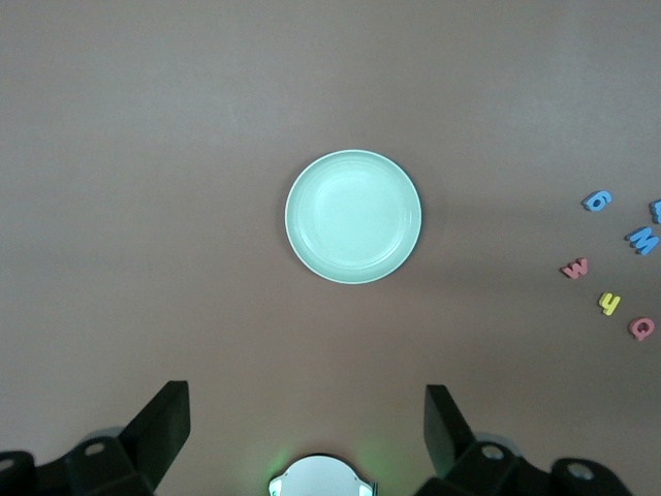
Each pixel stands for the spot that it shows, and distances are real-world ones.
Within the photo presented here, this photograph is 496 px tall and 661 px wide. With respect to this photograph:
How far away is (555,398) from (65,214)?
33.83 inches

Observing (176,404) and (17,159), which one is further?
(17,159)

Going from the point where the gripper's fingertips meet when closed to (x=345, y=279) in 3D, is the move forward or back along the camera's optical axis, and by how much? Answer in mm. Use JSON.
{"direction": "forward", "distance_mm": 452}

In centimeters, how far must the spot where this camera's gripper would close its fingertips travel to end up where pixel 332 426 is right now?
59.3

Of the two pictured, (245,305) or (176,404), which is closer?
(176,404)

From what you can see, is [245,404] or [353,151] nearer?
[353,151]

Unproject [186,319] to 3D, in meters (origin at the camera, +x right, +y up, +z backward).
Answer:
(-0.245, -0.112, -0.664)

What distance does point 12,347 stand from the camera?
0.688m

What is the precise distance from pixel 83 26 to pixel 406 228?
54.4 cm

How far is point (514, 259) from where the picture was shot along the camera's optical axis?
0.619 meters

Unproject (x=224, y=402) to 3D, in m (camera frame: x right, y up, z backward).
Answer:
(-0.191, -0.264, -0.700)

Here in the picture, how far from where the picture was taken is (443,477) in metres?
0.091

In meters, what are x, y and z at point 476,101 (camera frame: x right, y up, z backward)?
(0.203, 0.214, -0.565)

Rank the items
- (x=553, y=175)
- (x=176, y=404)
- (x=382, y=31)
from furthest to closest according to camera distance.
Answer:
(x=553, y=175) → (x=382, y=31) → (x=176, y=404)

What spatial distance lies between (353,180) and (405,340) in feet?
0.900

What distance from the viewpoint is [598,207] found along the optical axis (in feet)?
1.940

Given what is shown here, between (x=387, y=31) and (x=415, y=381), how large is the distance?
54.3 cm

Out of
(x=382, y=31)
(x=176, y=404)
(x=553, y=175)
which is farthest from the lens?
(x=553, y=175)

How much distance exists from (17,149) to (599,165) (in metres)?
0.872

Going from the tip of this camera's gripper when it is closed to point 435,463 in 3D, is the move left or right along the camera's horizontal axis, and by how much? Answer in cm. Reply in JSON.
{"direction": "right", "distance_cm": 4.4}

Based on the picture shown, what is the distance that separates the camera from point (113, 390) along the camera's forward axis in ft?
2.303

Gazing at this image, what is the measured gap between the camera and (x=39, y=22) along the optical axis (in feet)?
1.837

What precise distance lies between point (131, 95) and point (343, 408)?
601 mm

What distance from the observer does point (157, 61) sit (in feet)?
1.860

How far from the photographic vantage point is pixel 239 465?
0.732 m

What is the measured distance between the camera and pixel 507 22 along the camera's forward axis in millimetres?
538

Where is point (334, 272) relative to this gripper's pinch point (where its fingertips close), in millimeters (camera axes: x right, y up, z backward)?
(11, 31, -456)
